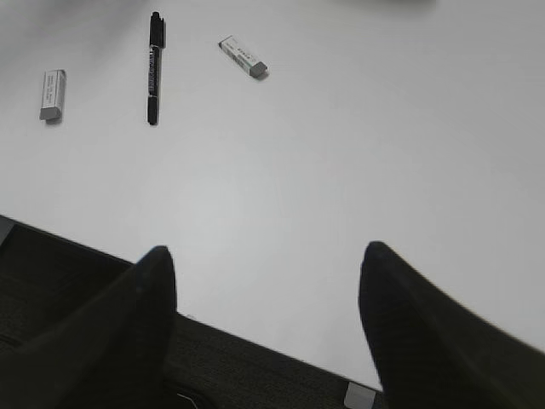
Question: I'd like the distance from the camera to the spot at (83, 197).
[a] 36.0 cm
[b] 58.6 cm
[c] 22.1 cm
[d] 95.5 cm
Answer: [a]

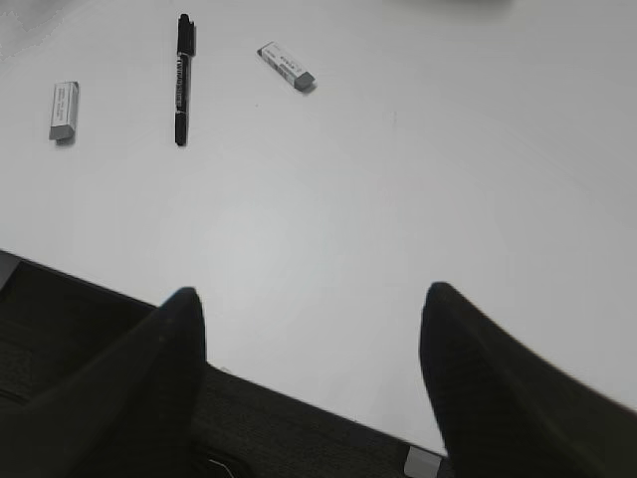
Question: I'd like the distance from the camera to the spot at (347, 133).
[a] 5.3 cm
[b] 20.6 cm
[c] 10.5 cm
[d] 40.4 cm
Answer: [d]

